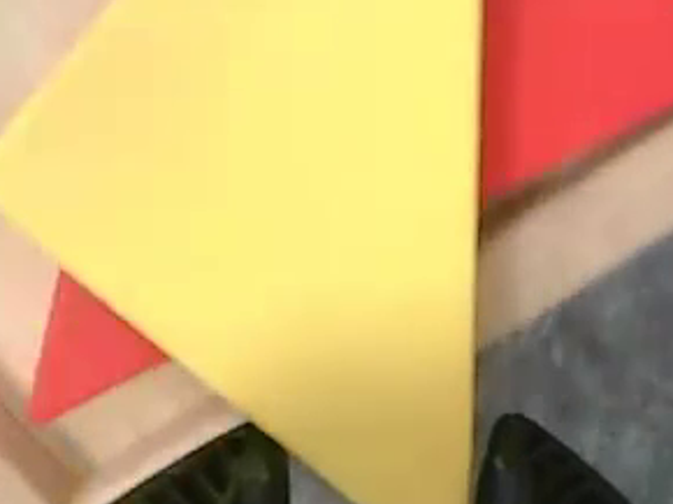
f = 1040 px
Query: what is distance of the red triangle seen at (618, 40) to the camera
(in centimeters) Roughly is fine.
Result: 12 cm.
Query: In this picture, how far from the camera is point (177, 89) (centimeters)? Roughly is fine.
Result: 11 cm.
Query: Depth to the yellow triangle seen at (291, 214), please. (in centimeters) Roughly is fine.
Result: 11 cm.
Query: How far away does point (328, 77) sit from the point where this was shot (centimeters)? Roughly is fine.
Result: 11 cm.
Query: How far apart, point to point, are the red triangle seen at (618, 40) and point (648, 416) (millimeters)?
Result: 48 mm.
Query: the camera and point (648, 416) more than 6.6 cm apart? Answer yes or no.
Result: Yes.
